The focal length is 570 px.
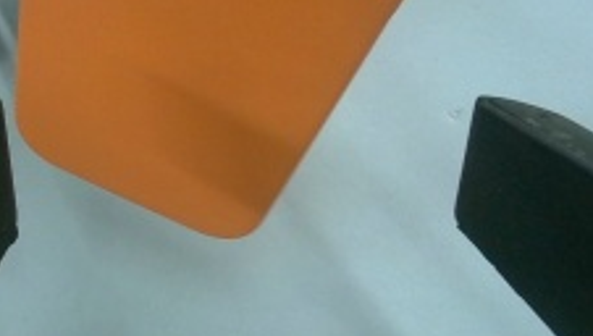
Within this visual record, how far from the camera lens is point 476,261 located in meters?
0.195

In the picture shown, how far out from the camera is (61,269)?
0.730ft

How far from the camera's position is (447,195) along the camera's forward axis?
0.678ft

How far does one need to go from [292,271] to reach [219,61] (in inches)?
4.28

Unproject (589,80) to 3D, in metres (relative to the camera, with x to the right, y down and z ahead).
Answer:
(0.099, -0.031, 0.215)

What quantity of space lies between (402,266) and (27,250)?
0.497 feet

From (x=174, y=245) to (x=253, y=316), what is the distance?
42 millimetres

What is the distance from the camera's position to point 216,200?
0.141 m

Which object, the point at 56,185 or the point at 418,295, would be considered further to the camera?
the point at 56,185

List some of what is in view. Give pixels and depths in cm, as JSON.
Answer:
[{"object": "case", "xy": [232, 11], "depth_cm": 10.6}]

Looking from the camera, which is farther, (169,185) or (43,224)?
(43,224)

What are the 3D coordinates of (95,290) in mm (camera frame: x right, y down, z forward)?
(-79, 48, 216)

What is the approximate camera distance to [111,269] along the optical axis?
21.8 cm

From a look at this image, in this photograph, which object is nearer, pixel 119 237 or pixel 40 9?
pixel 40 9

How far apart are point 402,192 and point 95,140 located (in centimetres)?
11.7

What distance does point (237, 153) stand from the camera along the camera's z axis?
0.130 metres

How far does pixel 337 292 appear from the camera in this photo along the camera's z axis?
19.9 centimetres

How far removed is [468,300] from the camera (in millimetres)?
190
